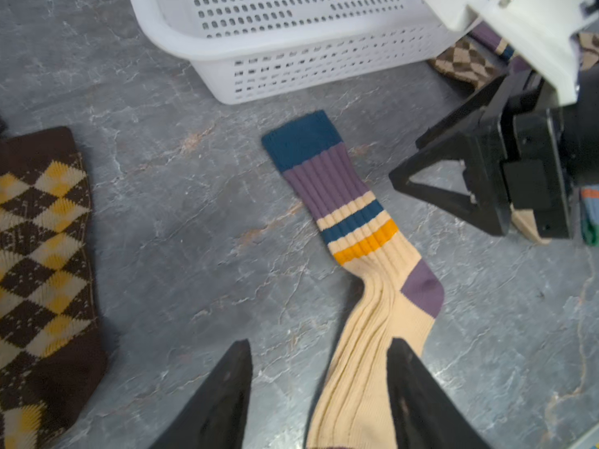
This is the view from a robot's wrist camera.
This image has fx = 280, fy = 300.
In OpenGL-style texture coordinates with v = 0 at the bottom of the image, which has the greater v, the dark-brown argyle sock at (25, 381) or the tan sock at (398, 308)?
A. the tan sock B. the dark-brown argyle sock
A
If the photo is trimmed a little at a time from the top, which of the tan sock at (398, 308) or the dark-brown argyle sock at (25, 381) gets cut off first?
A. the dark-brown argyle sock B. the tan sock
B
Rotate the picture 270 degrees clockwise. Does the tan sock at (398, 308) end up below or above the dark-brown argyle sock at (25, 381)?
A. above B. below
A
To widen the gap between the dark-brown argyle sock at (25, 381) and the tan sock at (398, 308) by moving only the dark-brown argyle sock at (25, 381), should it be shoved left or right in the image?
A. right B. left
B
